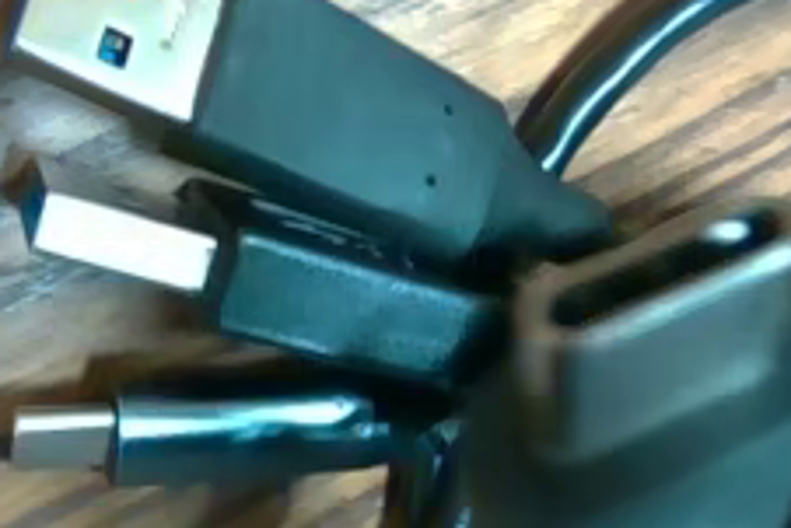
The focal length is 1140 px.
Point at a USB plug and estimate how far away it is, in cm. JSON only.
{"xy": [292, 96], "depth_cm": 8.0}
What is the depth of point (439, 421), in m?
0.10
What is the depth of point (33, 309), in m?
0.09
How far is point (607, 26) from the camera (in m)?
0.10
